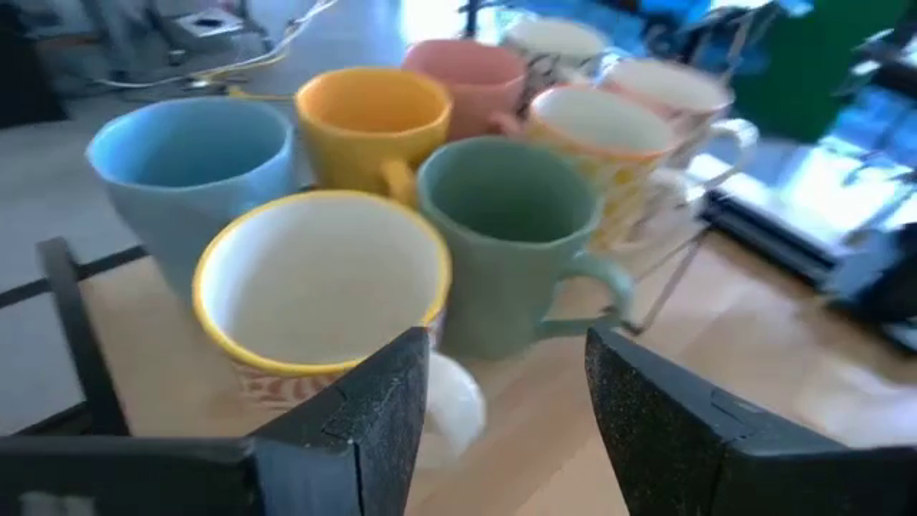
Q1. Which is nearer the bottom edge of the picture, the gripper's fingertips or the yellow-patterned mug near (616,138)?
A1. the gripper's fingertips

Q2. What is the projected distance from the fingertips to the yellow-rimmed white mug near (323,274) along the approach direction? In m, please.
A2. 0.088 meters

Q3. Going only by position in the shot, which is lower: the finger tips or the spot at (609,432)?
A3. the spot at (609,432)

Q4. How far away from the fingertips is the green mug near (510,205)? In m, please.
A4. 0.160 meters

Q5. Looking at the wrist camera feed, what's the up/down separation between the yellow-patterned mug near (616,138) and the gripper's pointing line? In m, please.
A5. up 0.032 meters

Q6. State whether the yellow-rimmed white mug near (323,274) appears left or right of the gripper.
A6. left

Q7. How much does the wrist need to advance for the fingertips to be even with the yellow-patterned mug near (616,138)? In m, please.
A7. 0.179 meters

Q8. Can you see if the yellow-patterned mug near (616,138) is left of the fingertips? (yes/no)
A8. no

